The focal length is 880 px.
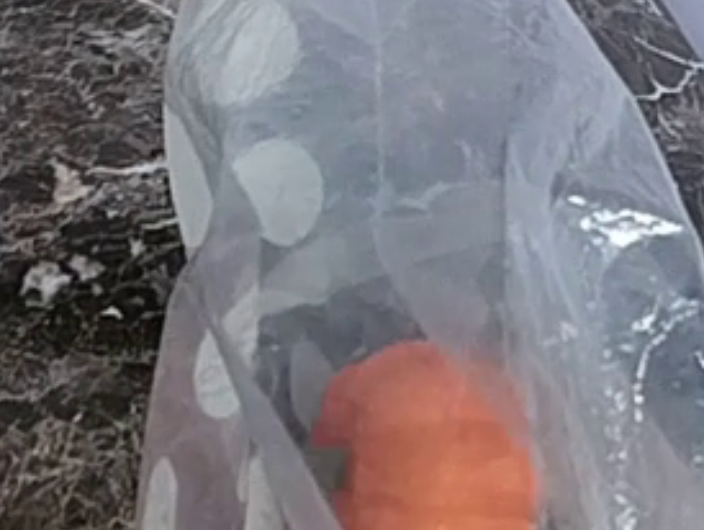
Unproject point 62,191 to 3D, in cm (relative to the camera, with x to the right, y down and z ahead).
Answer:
(-9.0, -2.4, 26.5)

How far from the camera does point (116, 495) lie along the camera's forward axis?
0.228 meters

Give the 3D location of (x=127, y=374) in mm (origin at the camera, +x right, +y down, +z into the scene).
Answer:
(-65, 30, 248)

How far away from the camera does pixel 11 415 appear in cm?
22.1

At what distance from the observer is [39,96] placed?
27.5 cm

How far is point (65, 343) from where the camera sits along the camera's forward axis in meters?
0.241

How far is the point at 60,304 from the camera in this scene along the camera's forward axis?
246mm

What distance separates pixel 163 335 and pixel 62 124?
78 millimetres

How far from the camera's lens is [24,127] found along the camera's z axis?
26.7 centimetres

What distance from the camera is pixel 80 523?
0.218 metres

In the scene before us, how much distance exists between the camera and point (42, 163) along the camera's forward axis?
264 mm

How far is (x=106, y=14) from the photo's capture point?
0.310 metres

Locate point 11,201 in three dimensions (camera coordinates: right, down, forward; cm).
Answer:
(-10.2, -2.1, 25.2)
